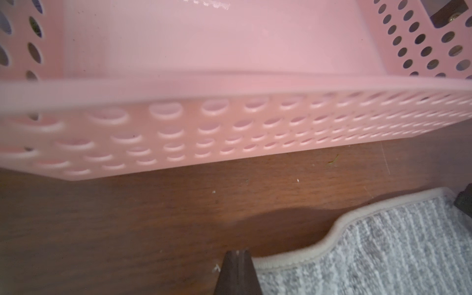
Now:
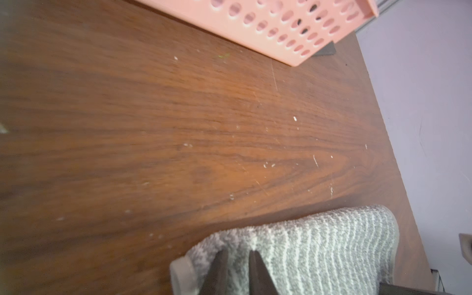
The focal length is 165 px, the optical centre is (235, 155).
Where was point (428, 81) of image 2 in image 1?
out of view
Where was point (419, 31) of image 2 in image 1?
out of view
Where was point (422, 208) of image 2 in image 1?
out of view
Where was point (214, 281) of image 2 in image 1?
on the gripper
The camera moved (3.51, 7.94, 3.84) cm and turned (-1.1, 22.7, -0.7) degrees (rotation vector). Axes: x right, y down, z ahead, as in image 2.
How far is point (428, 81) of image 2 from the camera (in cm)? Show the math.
Same point in image 1: out of view, so can't triangulate
Estimated depth ≈ 46.8 cm
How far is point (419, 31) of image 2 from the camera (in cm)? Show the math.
Same point in image 1: out of view, so can't triangulate
Estimated depth ≈ 47.7 cm
